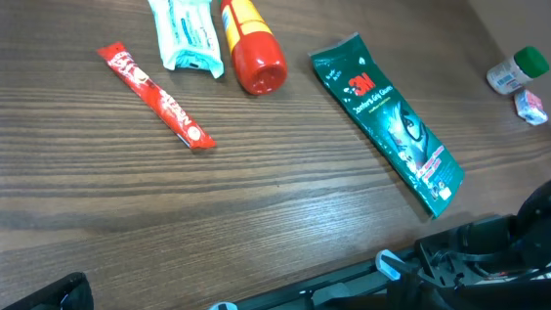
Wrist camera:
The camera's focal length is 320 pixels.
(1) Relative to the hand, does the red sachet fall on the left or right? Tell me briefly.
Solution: left
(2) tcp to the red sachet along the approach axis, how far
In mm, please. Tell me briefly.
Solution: About 259mm along the axis.
